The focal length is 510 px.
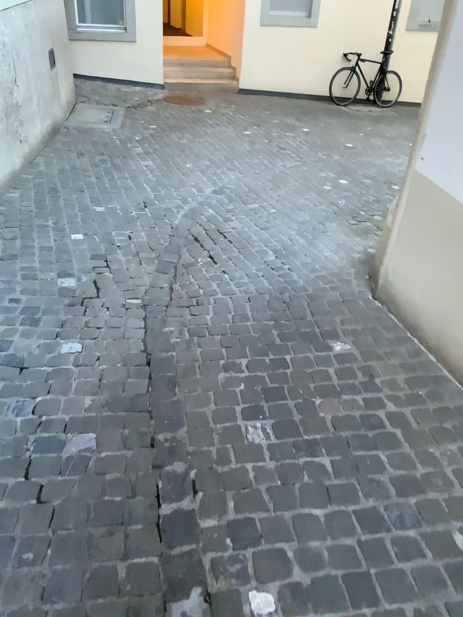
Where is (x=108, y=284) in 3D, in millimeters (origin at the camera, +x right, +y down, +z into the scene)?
(-705, -101, 2961)

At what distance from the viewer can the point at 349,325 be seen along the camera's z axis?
8.64 ft

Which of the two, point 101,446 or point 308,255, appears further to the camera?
point 308,255

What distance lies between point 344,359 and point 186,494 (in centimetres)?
103

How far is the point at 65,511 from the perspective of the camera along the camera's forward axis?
5.18 feet

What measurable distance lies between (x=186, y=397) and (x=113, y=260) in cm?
144

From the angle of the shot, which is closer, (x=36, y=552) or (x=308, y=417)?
(x=36, y=552)

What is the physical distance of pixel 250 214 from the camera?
4172 mm

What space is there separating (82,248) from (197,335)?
1.27 meters

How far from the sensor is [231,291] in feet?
9.71

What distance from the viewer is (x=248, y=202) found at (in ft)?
14.6

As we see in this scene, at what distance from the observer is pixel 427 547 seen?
4.99 feet

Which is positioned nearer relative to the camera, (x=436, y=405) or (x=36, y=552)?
(x=36, y=552)

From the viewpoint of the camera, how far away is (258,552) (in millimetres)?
1489

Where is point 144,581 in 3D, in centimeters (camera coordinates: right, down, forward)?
(-24, 77, 141)

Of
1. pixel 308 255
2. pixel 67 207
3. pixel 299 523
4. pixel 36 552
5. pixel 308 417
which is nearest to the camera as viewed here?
pixel 36 552

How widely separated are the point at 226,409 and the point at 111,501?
59cm

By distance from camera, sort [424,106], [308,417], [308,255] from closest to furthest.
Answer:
[308,417] < [424,106] < [308,255]

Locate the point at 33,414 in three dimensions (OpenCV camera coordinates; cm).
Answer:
(-75, 43, 196)

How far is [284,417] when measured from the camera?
2.01 m

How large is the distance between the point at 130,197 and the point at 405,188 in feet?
8.19

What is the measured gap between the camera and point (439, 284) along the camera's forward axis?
2307mm

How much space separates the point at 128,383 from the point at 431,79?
190 centimetres
